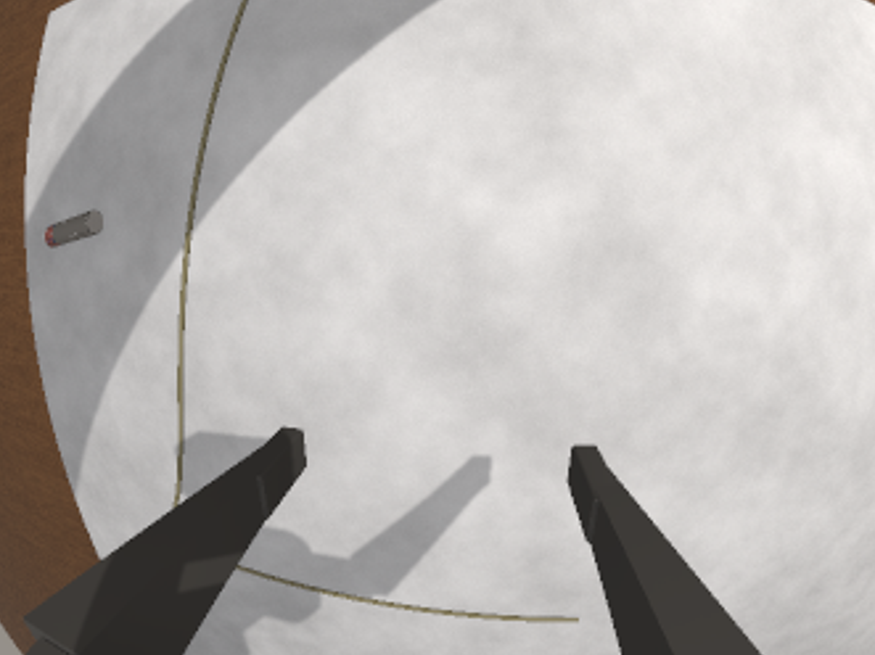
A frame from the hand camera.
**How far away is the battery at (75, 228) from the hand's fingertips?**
24.0 cm

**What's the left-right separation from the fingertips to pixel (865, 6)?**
Right by 24.0 cm

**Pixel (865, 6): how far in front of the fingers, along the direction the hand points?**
5.0 cm

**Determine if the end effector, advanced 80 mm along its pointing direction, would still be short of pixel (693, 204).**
No

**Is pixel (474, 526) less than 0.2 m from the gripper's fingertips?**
Yes

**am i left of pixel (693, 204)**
Yes

